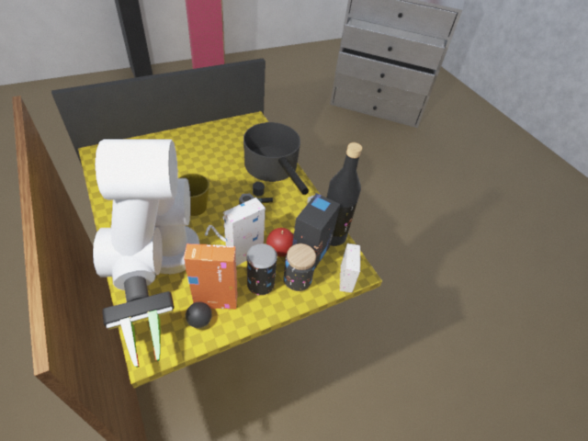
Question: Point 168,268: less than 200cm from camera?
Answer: yes

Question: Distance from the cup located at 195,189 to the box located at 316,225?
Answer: around 40cm

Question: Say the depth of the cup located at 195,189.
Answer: around 110cm

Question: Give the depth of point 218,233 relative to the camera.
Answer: around 105cm

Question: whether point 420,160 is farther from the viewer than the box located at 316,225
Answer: yes

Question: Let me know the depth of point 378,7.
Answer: around 229cm

